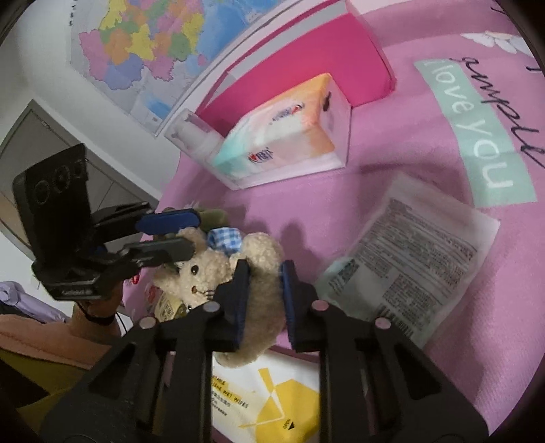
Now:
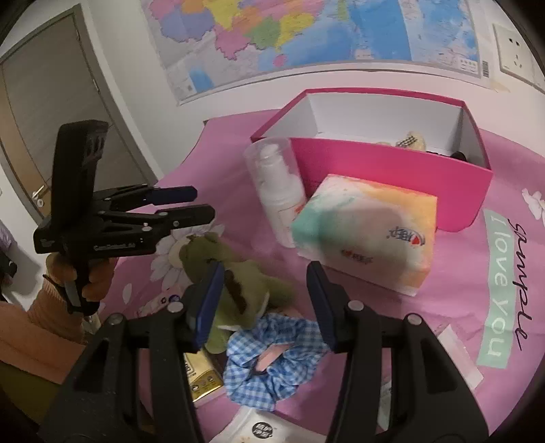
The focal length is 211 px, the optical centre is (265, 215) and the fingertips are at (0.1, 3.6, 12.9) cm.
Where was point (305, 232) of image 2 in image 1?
[222, 162]
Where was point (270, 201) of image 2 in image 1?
[196, 157]
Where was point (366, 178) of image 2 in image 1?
[267, 99]
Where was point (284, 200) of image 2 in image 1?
[203, 150]
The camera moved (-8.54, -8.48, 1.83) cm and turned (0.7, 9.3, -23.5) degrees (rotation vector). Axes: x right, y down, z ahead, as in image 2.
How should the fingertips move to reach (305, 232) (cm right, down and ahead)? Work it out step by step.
In image 1: (222, 162)
Lens distortion: small
Without the rotation = (222, 162) rotated by (-0.7, -9.3, 23.5) degrees = (212, 142)
Disparity in x = 212 - 305 = -93 px
Pixels from centre = 212 - 265 = -53 px
Depth = (focal length * move right - pixels from centre * move ahead) / disparity = (211 * (-8.54) - (-53) * 1.83) / (-93) = (-1801.94 - (-96.99)) / (-93) = -1704.95 / (-93) = 18.3 cm
Right of the camera = (x - centre x) * depth / focal length = (305 - 265) * 18.3 / 211 = 3.5 cm
Down from the camera = (y - centre y) * depth / focal length = (232 - 215) * 18.3 / 211 = 1.5 cm
From the fingertips = (right, down, depth) - fingertips = (3.5, 1.5, 18.3) - (0.1, 3.6, 12.9) = (3.4, -2.1, 5.4) cm
Would closing now pinch that exact spot? no
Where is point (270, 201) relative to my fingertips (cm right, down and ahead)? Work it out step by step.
In image 1: (196, 157)
Lens distortion: small
Without the rotation = (196, 157) rotated by (-0.7, -9.3, 23.5) degrees = (188, 125)
Disparity in x = 188 - 270 = -82 px
Pixels from centre = 188 - 265 = -77 px
Depth = (focal length * move right - pixels from centre * move ahead) / disparity = (211 * (-8.54) - (-77) * 1.83) / (-82) = (-1801.94 - (-140.91)) / (-82) = -1661.03 / (-82) = 20.3 cm
Right of the camera = (x - centre x) * depth / focal length = (270 - 265) * 20.3 / 211 = 0.5 cm
Down from the camera = (y - centre y) * depth / focal length = (201 - 215) * 20.3 / 211 = -1.3 cm
From the fingertips = (right, down, depth) - fingertips = (0.5, -1.3, 20.3) - (0.1, 3.6, 12.9) = (0.4, -4.9, 7.4) cm
Would closing now pinch that exact spot? no
